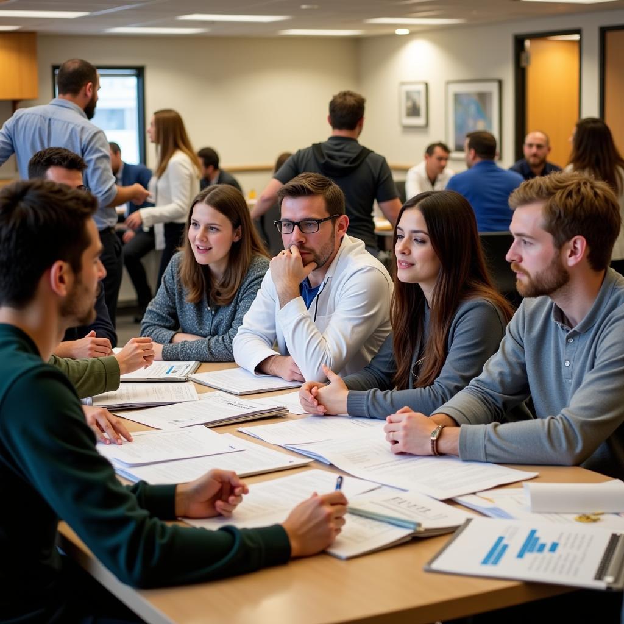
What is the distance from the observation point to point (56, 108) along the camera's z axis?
4531mm

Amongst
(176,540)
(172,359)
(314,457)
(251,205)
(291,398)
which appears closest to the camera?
(176,540)

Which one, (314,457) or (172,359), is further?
(172,359)

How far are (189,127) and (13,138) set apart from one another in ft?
19.1

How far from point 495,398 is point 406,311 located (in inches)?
16.6

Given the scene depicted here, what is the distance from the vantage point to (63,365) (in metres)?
2.47

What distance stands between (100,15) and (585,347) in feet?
22.0

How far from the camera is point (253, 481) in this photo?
6.04ft

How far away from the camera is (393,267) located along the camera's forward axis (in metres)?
3.22

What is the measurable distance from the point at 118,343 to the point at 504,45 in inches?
201

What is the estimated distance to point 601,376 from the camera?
1.94 metres

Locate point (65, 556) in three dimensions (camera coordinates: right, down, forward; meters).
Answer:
(-0.53, 0.53, 1.99)

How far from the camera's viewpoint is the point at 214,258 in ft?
10.6

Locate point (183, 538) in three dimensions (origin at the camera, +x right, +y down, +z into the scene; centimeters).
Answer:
(-20, 34, 140)

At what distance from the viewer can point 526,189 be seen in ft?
6.93

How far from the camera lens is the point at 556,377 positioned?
2.13 meters

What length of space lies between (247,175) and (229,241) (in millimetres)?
7566

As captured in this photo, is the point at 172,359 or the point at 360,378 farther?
the point at 172,359

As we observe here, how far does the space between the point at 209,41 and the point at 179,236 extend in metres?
4.66

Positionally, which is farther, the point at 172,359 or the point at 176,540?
the point at 172,359

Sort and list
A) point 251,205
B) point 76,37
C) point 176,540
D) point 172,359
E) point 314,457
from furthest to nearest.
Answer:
1. point 76,37
2. point 251,205
3. point 172,359
4. point 314,457
5. point 176,540

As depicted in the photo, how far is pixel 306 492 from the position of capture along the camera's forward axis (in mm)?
1759

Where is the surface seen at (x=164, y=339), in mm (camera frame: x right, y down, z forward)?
(-523, 96, 3277)
